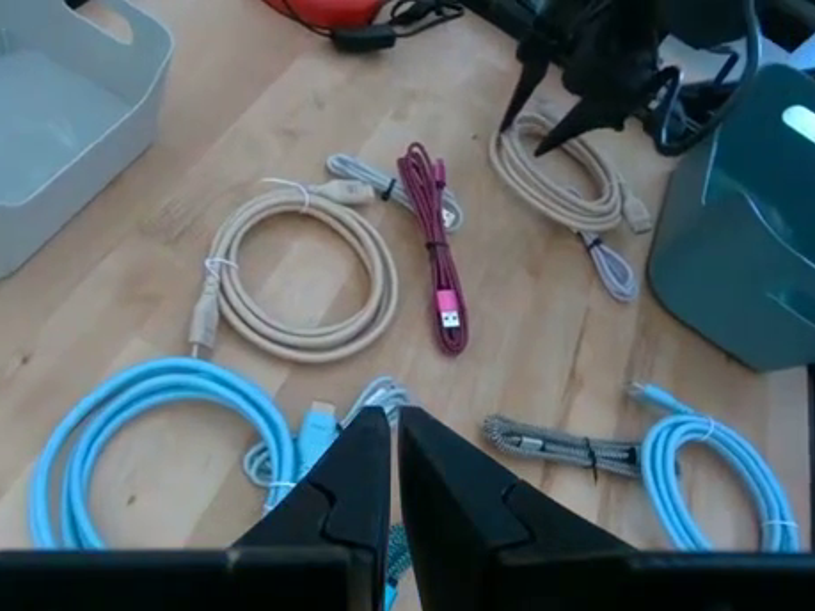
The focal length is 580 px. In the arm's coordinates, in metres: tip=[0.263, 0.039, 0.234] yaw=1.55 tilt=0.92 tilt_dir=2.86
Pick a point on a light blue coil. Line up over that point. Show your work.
Light blue coil: at (146, 436)
Where the gripper would land: (208, 577)
Gap right in the picture ~ -0.045 m
Gap up in the picture ~ 0.074 m
Picture right, in the arm's axes = (cos(yaw), sin(yaw)) = (cos(1.55), sin(1.55)) = (0.021, 1.000)
Picture up, in the arm's axes = (-sin(yaw), cos(yaw)) = (-1.000, 0.021)
Move = gap right * picture right + gap up * picture up = -0.045 * (0.021, 1.000) + 0.074 * (-1.000, 0.021) = (-0.075, -0.043) m
Goal = tip + move = (0.263, 0.039) + (-0.075, -0.043) = (0.188, -0.004) m
Length of the move = sqrt((-0.075)**2 + (-0.043)**2) = 0.086 m
Already lined up (within 0.02 m)? 0.086 >= 0.02, so no
